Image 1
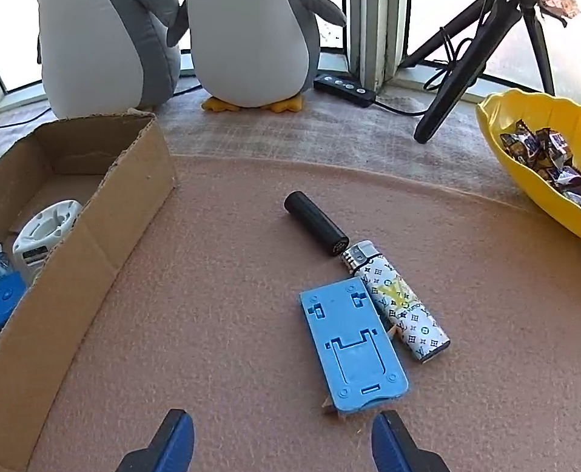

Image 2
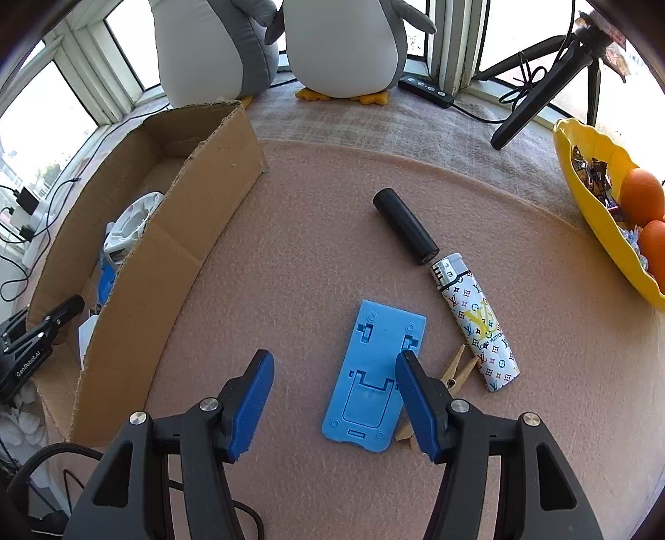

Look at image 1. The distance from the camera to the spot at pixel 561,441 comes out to 0.146 m.
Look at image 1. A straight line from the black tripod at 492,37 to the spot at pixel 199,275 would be 0.303 m long.
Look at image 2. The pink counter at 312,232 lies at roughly 0.166 m from the camera.
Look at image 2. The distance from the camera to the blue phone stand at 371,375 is 0.125 m.
